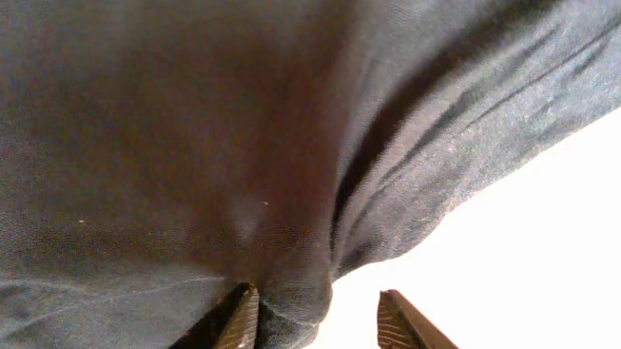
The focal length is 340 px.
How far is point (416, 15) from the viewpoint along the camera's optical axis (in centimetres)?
8.2

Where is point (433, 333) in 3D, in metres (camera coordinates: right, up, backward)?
(0.024, -0.031, -0.065)

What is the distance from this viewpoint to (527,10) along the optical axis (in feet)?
0.27

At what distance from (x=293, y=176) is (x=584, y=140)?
92 millimetres

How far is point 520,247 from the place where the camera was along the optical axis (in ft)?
0.39

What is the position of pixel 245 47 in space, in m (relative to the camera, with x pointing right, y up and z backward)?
(-0.015, 0.030, -0.081)

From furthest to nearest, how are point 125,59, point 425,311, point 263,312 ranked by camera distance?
point 425,311 → point 263,312 → point 125,59

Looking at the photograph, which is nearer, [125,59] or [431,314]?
[125,59]

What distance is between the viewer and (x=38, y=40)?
0.08 m

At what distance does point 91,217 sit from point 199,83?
0.05 metres

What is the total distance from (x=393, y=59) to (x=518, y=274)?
9.6cm

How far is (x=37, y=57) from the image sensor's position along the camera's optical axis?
0.08m

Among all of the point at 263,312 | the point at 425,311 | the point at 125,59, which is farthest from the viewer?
the point at 425,311

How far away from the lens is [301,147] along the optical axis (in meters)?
0.09

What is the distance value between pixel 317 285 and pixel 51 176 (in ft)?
0.25

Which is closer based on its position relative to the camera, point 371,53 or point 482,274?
point 371,53

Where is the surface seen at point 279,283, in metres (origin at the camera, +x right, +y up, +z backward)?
(-0.009, -0.032, -0.102)

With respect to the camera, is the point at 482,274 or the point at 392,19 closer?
the point at 392,19

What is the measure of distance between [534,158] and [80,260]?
13.8 cm

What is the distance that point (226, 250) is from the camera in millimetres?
100

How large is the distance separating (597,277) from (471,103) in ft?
0.33

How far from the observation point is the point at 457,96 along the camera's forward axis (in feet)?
0.29

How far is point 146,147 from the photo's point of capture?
89 millimetres
